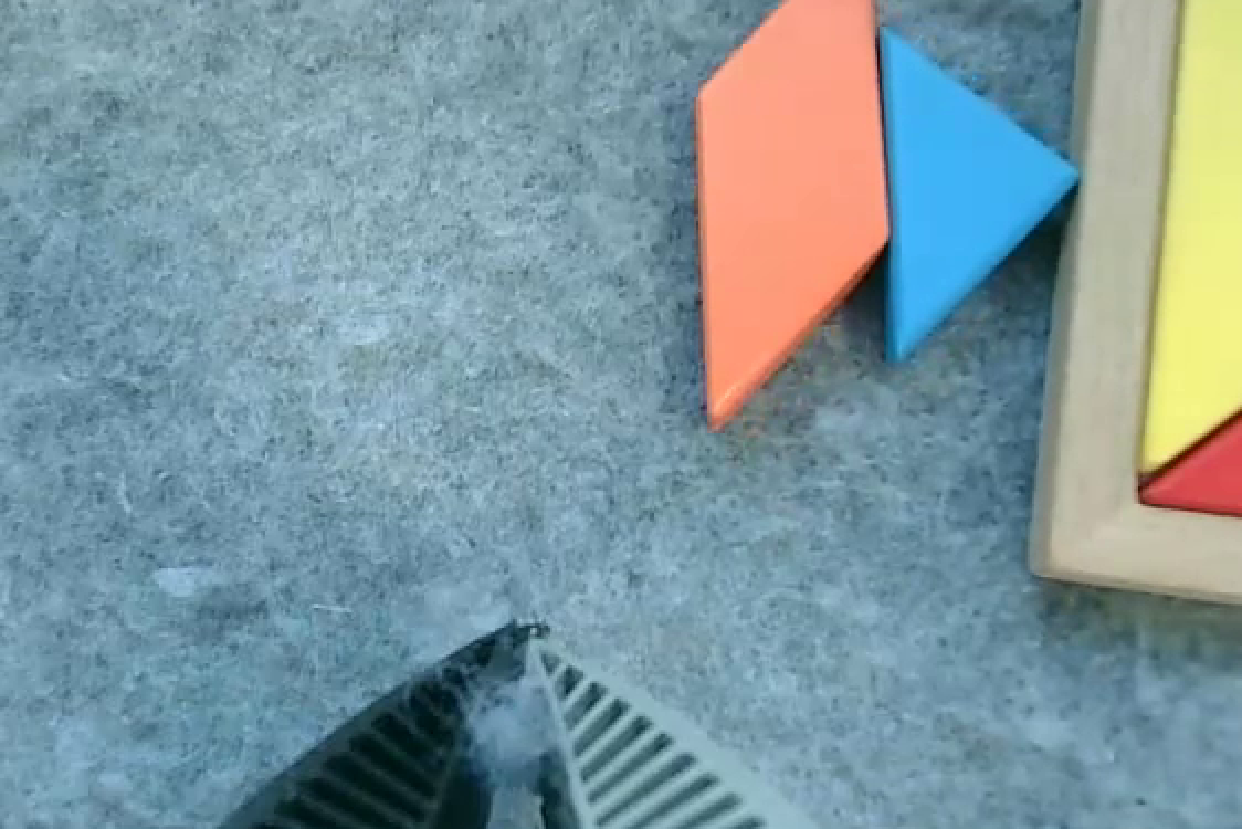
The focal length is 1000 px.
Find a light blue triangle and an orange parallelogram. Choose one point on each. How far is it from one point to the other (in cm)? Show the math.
Light blue triangle: at (958, 184), depth ≈ 13.2 cm
Orange parallelogram: at (794, 184), depth ≈ 13.5 cm
Offset in the image plane ≈ 2.1 cm
Depth offset = 13.5 - 13.2 = 0.3 cm
Straight-line distance = sqrt(offset in the image plane^2 + depth offset^2) = sqrt(2.1^2 + 0.3^2) = 2.1 cm
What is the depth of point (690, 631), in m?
0.138
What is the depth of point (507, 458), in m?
0.146
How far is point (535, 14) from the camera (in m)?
0.157
